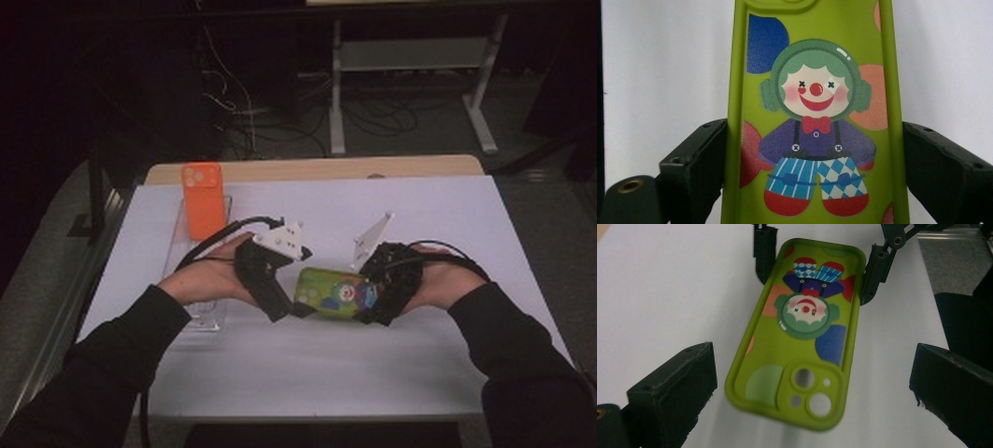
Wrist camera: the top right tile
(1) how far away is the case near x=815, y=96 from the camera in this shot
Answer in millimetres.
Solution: 87 millimetres.
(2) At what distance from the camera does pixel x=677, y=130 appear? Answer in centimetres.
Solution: 17.1 centimetres.
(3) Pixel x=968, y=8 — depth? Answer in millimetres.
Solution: 216 millimetres.
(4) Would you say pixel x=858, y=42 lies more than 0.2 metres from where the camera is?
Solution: No.
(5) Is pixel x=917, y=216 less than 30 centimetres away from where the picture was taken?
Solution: Yes.
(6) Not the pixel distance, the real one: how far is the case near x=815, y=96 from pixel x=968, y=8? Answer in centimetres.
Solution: 22.6 centimetres.
